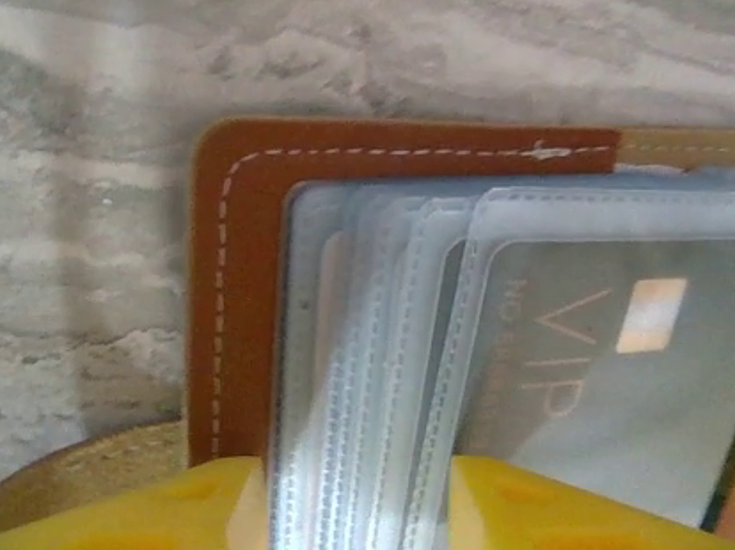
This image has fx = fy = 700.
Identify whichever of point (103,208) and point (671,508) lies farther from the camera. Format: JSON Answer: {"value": "point (671,508)"}
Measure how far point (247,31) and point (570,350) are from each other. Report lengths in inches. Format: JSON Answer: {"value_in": 2.2}
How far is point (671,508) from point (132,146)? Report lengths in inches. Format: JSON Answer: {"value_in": 3.8}
